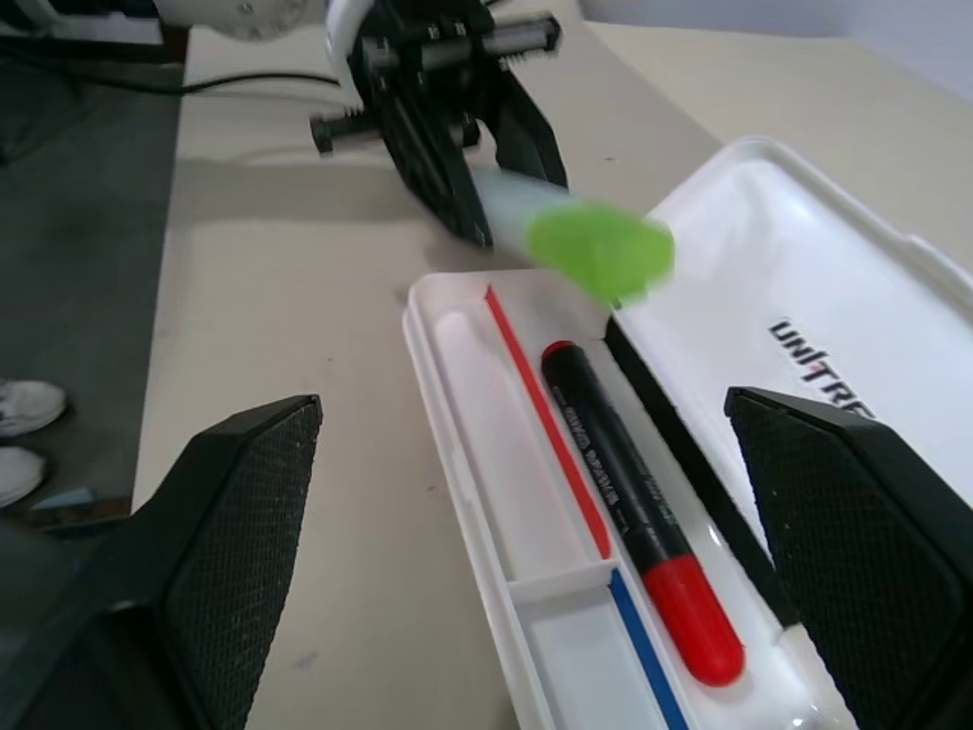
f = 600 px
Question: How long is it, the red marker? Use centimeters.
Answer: About 13.1 centimeters, I think.

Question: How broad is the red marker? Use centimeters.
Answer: That'd be about 1.8 centimeters.

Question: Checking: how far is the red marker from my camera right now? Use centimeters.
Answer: 19.8 centimeters or so.

